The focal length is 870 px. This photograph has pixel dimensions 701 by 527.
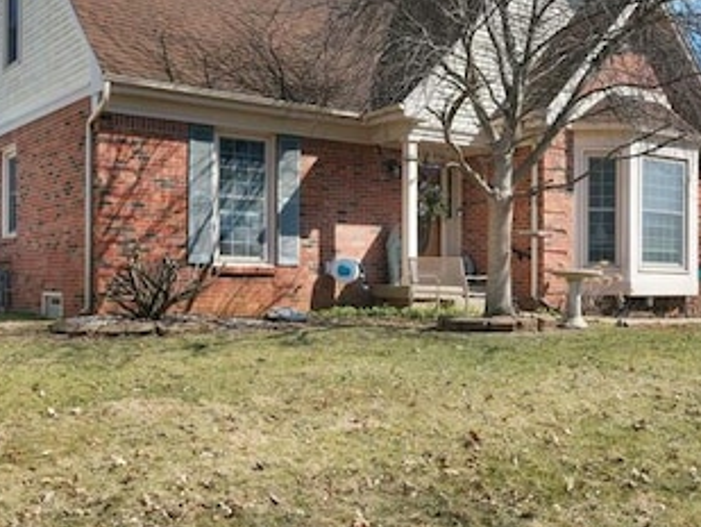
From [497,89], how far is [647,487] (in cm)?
1037

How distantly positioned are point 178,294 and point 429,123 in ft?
15.6

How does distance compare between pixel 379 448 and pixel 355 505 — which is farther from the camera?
pixel 379 448

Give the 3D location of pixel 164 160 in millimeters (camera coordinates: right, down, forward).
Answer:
(-2693, -1502, 12993)

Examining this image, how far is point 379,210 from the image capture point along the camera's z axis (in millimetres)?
14918

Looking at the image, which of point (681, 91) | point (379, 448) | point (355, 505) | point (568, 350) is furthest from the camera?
point (681, 91)

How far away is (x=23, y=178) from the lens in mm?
15219

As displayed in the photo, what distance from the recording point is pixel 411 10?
11485 millimetres

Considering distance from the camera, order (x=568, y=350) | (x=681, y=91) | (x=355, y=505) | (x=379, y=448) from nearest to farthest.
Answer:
1. (x=355, y=505)
2. (x=379, y=448)
3. (x=568, y=350)
4. (x=681, y=91)

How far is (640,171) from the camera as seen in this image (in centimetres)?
1451

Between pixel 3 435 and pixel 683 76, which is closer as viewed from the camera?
pixel 3 435

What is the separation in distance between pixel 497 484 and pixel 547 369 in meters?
3.04

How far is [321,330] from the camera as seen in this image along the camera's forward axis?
35.8 ft

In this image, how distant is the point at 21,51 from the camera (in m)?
15.4

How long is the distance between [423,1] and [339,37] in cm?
164

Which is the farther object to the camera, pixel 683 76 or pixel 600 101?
pixel 600 101

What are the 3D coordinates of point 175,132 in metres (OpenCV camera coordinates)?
(-2.54, -1.91, 13.07)

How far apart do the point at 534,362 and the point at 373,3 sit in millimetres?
5217

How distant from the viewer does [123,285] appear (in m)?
12.2

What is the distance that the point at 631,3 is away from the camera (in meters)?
10.5

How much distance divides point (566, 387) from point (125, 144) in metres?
7.63

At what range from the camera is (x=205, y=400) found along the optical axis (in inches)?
290

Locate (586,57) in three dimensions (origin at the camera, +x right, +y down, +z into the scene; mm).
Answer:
(3155, -2734, 11552)
